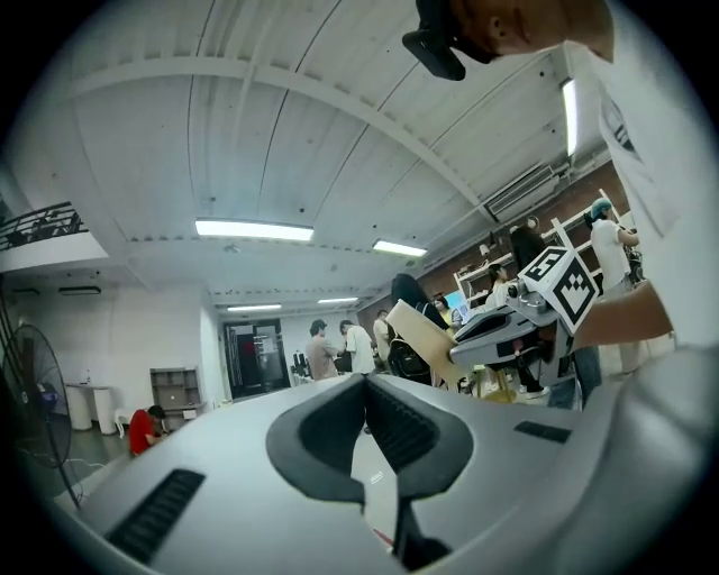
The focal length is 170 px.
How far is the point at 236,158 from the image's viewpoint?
111.6 cm

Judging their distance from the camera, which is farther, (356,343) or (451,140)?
(356,343)

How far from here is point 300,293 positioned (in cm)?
453.3

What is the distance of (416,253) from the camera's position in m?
3.137

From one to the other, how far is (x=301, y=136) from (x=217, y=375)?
4.605m

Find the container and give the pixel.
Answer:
(421, 335)

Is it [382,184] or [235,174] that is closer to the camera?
[235,174]

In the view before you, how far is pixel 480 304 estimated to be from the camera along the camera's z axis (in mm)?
3050

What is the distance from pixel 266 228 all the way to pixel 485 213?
3.509 meters

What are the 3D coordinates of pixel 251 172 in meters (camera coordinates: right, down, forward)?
(-1.106, -1.143, 1.304)

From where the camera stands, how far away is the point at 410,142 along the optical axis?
131.1 cm

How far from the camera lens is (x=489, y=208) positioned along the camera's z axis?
243.4 cm

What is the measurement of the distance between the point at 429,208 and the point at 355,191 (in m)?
1.298

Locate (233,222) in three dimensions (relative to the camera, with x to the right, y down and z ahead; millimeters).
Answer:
(-1229, -616, 1318)

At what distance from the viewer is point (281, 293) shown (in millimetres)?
4270

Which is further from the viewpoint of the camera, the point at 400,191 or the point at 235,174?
the point at 400,191

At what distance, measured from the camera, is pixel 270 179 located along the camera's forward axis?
1454mm

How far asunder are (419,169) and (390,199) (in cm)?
56.3
